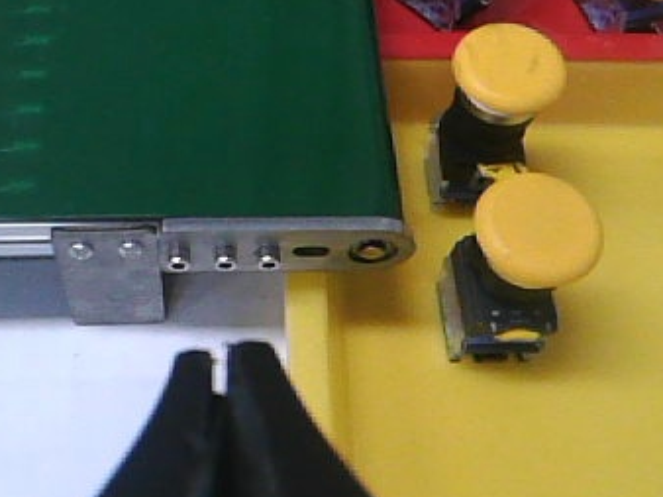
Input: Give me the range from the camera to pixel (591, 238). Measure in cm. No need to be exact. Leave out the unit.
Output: 30
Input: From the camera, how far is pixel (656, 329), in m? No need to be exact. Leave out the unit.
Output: 0.37
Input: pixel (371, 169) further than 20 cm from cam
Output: yep
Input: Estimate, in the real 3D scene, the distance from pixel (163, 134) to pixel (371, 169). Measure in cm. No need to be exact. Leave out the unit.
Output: 7
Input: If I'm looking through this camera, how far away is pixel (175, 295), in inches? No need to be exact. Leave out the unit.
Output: 14
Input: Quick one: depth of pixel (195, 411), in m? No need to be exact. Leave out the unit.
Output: 0.10
